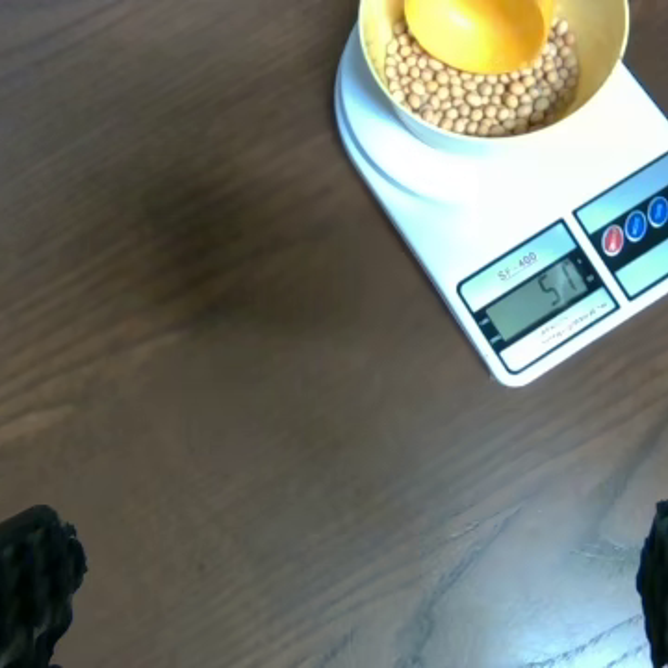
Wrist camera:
**Question:** What forward advance puts the fingertips level with the bowl seen at column 602, row 43?
(a) 0.24 metres
(b) 0.12 metres
**Answer:** (a)

**Question:** Checking alignment with the display seen at column 542, row 295: does the arm go left or right?
(a) right
(b) left
**Answer:** (a)

**Question:** Along the direction of approach, how far does the display seen at column 542, row 295 lie ahead of the tips?
(a) 0.02 metres
(b) 0.22 metres
(c) 0.05 metres
(d) 0.10 metres
**Answer:** (b)

**Question:** Side of the white digital kitchen scale seen at column 555, row 232 with respect to the end effector: left or right?
(a) right
(b) left
**Answer:** (a)

